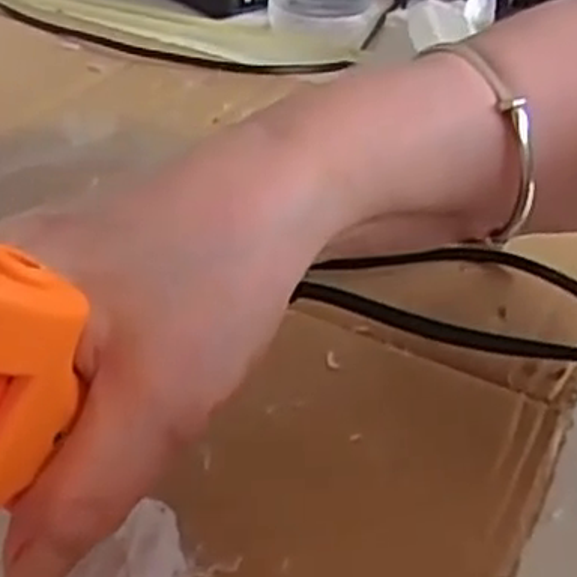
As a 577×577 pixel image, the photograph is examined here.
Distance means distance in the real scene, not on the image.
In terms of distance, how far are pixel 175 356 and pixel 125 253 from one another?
2.6 cm

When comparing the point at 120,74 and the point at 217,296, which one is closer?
the point at 217,296

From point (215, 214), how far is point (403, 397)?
14.0 cm

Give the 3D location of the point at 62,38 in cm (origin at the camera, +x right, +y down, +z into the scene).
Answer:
(-13.4, -14.8, 59.2)

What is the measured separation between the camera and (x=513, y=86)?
0.29 m

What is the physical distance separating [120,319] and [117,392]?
0.62 inches

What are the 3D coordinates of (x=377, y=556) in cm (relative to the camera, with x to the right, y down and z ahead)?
(2.5, 7.6, 30.3)

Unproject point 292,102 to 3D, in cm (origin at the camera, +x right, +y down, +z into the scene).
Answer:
(0.1, -4.9, 26.6)

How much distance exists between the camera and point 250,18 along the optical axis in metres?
0.65

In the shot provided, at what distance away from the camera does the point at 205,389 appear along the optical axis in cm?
23.2

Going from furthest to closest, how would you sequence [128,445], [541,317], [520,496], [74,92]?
[74,92] > [541,317] > [520,496] > [128,445]

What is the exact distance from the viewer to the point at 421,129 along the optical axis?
273mm

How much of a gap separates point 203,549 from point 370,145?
121 mm

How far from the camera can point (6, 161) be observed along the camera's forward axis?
0.47 meters

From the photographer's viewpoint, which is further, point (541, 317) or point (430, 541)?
point (541, 317)

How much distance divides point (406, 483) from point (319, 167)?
12.1 centimetres

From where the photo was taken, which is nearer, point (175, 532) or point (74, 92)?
point (175, 532)

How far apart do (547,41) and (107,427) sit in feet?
0.57

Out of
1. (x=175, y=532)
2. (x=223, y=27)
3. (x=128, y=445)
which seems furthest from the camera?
(x=223, y=27)

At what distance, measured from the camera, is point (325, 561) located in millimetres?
300

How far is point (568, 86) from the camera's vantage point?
0.968 feet

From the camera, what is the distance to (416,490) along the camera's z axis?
32.6 cm

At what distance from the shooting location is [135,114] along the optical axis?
51.6cm
